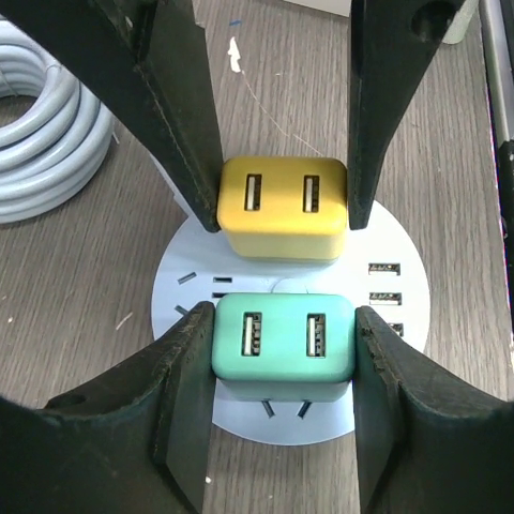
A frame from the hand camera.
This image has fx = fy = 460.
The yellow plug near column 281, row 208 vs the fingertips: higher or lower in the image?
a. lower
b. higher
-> b
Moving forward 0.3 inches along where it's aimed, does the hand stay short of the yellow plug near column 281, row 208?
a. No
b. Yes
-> b
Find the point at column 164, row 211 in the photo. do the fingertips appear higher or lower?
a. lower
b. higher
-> a
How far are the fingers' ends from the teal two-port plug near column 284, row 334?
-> 2.1 centimetres
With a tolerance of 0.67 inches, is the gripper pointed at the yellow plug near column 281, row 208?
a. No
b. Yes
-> a
